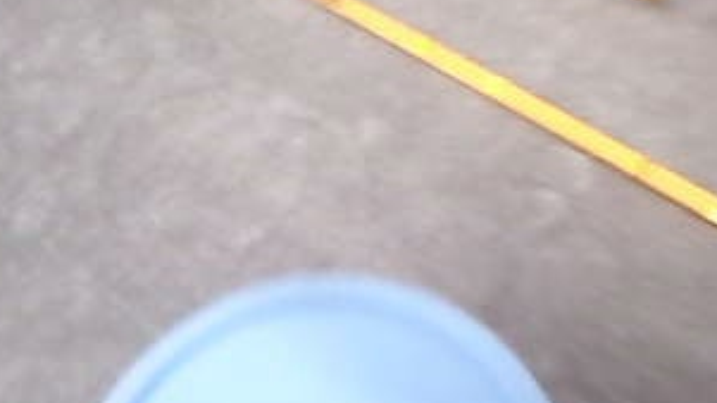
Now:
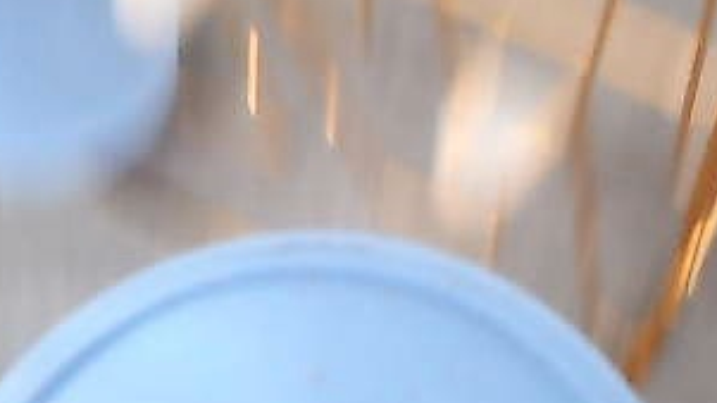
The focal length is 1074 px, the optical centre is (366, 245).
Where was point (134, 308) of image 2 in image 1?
moved
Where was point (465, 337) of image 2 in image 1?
moved
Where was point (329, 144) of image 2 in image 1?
out of view
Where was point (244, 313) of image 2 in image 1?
moved
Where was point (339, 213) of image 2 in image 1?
out of view
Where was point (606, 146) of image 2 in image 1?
out of view
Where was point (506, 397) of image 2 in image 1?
moved
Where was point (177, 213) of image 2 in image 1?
out of view
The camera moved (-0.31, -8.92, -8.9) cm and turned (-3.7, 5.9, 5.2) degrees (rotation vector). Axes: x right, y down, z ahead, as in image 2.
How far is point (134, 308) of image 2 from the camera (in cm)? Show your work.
Match in image 1: it moved, so can't triangulate
Depth ≈ 8.9 cm
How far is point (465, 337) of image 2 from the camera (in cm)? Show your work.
Match in image 1: it moved, so can't triangulate
Depth ≈ 8.7 cm
